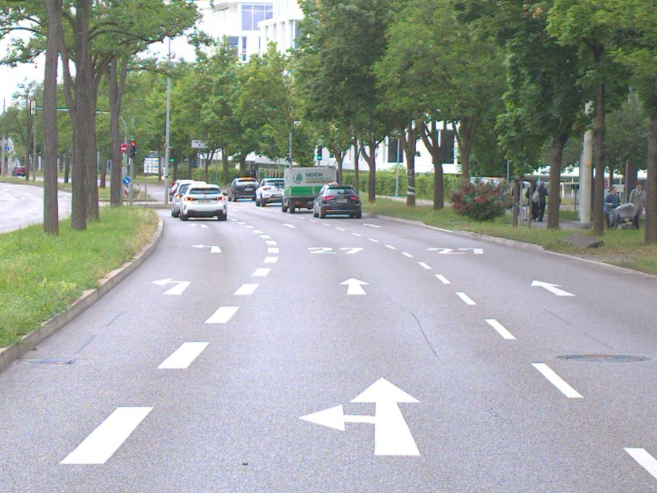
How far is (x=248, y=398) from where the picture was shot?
1550cm

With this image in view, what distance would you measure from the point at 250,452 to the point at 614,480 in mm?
2306

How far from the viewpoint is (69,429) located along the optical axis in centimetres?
1349

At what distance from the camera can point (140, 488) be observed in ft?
35.6

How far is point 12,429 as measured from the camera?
13540 millimetres

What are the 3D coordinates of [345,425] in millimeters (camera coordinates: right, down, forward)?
(111, 1173, 13853)

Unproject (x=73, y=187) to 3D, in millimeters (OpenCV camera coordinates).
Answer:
(-5513, -1256, 45145)

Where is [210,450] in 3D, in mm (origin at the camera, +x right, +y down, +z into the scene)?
(-701, 1207, 12479)

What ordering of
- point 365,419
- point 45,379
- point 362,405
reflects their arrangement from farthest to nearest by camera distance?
1. point 45,379
2. point 362,405
3. point 365,419

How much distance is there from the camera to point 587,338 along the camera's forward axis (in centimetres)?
2184

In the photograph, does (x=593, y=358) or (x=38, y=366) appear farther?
(x=593, y=358)

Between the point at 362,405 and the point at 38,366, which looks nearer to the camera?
the point at 362,405

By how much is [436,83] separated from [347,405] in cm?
6120

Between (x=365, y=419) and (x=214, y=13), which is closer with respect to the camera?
(x=365, y=419)

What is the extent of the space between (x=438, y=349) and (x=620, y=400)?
4885 millimetres

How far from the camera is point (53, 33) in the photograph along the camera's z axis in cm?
5431

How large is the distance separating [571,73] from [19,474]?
4909 cm

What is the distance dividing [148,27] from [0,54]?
11244 millimetres

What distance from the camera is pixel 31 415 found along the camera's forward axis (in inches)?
567

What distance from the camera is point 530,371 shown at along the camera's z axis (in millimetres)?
17925

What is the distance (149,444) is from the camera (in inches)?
498

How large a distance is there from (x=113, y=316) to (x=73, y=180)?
808 inches

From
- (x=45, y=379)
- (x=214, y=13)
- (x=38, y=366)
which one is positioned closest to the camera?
(x=45, y=379)
